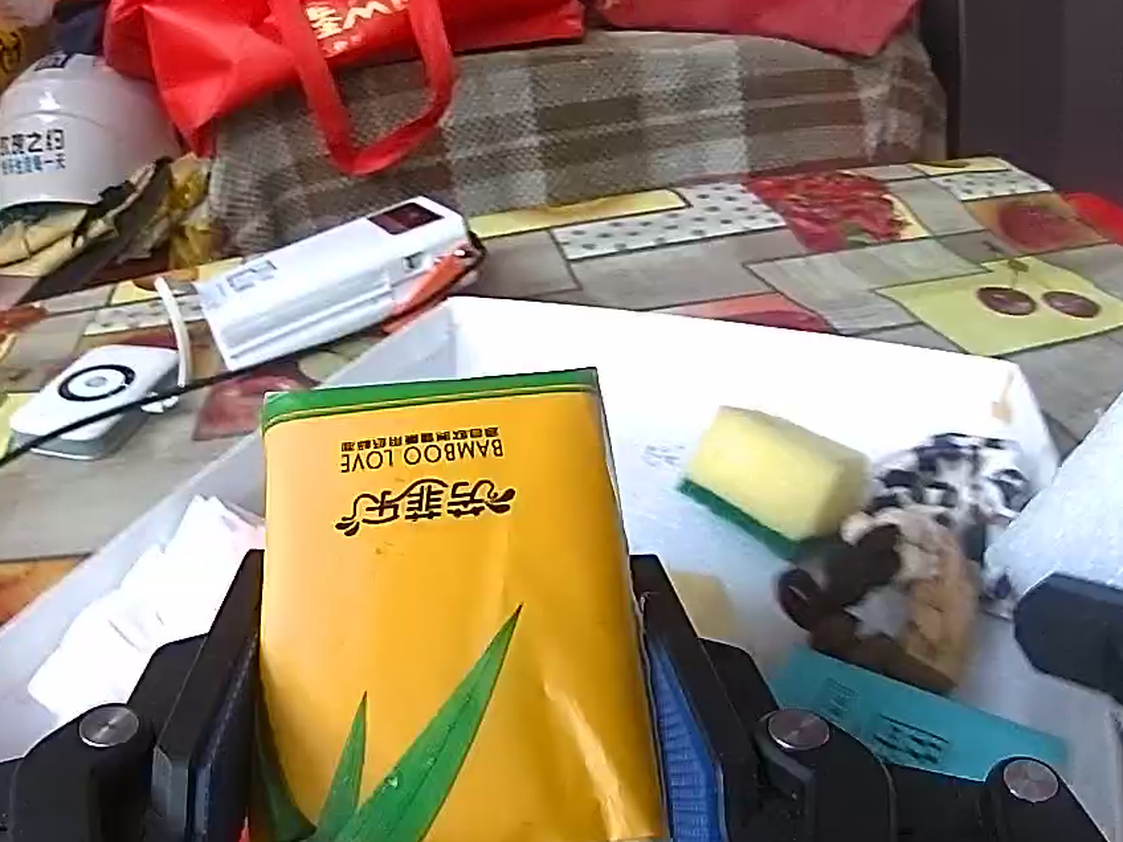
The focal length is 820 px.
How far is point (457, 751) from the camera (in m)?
0.08
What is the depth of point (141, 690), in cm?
8.5
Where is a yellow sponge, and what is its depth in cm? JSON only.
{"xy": [778, 462], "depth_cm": 21.2}
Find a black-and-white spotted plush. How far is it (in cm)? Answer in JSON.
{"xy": [943, 482], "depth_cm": 21.2}
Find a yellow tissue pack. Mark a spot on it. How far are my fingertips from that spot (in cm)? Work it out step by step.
Where the fingertips would meet: pixel (446, 594), depth ≈ 13.1 cm
Yellow tissue pack: pixel (446, 628), depth ≈ 9.4 cm
Ahead = object depth - fingertip depth = 9.4 - 13.1 = -3.7 cm
Right of the fingertips ≈ 0.0 cm
Down from the fingertips ≈ -0.6 cm
Distance = √(ahead² + right² + down²) = √((-3.7)² + 0.0² + (-0.6)²) = 3.7 cm
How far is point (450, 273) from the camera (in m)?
0.44
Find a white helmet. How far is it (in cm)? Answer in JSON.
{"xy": [69, 144], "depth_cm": 71.8}
